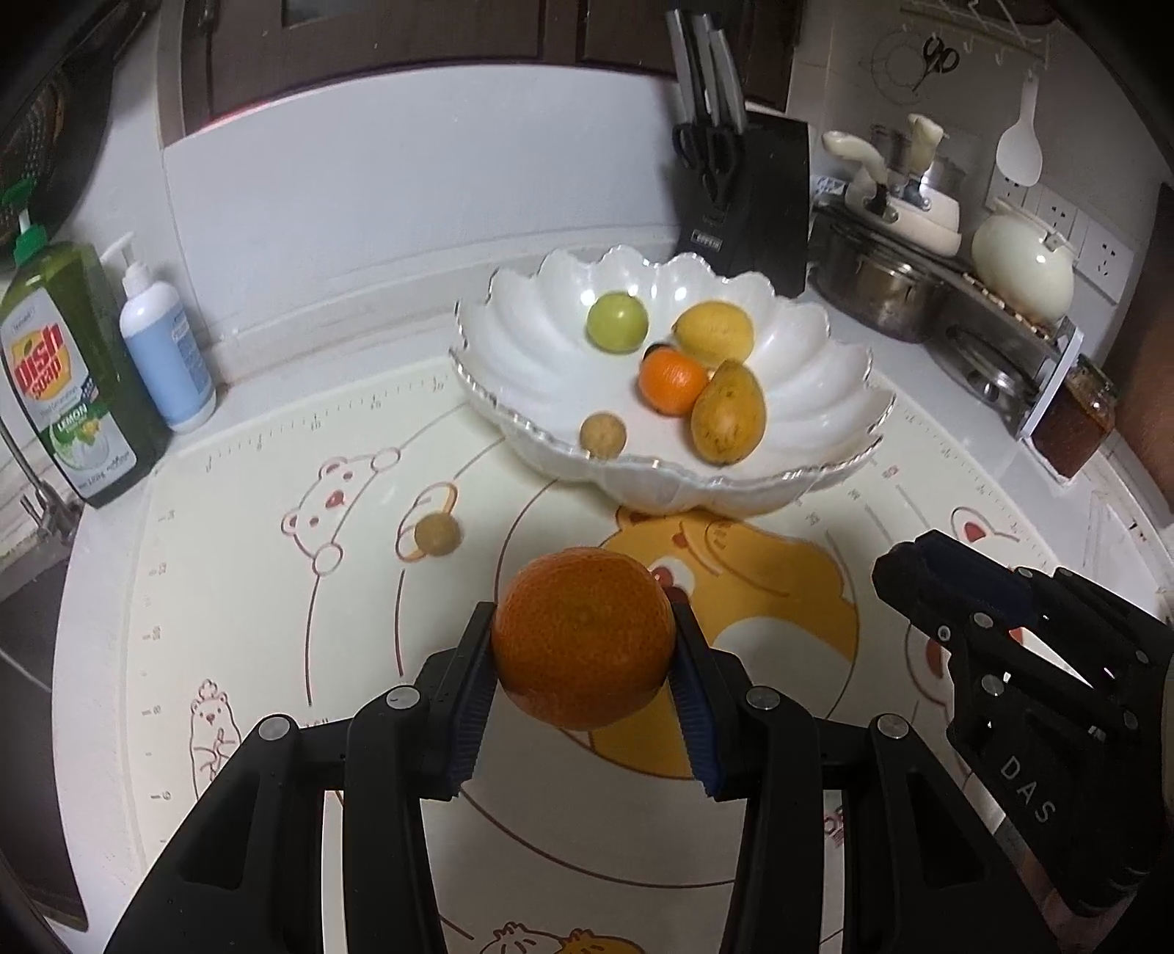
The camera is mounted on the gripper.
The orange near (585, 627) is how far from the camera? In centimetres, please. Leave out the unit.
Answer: 9.3
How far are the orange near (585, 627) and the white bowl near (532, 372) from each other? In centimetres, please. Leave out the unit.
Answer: 25.1
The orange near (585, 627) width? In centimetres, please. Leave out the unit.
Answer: 4.3
